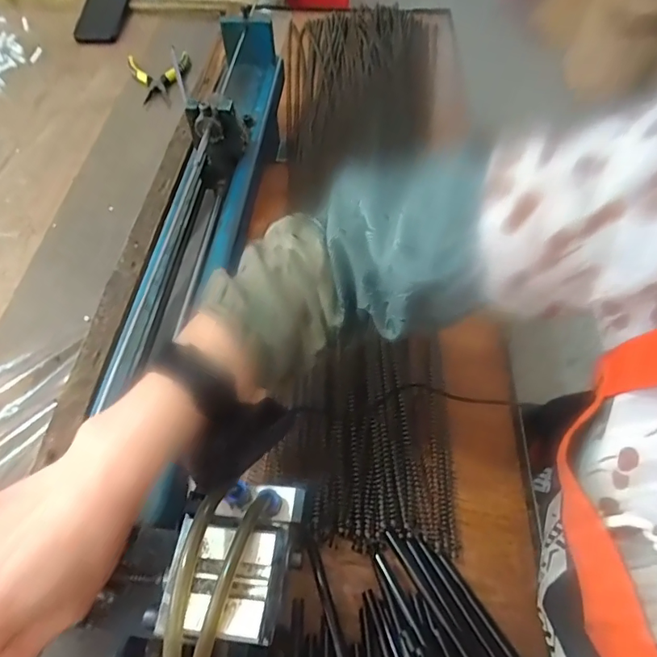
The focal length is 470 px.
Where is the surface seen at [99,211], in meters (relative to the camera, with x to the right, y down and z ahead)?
(-0.315, -0.162, 0.641)

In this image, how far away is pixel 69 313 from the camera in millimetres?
539

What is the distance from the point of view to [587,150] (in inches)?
8.26

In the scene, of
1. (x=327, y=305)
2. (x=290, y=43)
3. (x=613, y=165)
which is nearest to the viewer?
(x=613, y=165)

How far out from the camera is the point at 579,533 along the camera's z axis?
23.6cm

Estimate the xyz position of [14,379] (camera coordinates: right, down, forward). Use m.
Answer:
(-0.334, 0.054, 0.495)

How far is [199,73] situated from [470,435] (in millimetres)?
731

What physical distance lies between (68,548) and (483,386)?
39.6cm

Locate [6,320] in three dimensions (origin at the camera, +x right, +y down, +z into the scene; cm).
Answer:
(-36.7, -0.9, 53.1)

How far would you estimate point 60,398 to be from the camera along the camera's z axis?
18.41 inches

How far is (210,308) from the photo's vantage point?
29.1cm

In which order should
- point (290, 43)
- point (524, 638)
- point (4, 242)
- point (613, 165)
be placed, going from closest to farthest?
point (613, 165)
point (524, 638)
point (4, 242)
point (290, 43)

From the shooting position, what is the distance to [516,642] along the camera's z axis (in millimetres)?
360

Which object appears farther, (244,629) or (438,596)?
(438,596)

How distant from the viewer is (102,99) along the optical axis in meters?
0.758

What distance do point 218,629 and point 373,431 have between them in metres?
0.231

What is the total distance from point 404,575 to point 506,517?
0.343ft

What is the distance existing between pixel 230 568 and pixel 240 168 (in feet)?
1.437

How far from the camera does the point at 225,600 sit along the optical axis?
0.240 meters

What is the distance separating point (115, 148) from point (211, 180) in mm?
232

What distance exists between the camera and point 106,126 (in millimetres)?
706

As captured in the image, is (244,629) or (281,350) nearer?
(244,629)

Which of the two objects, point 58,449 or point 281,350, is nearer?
point 281,350
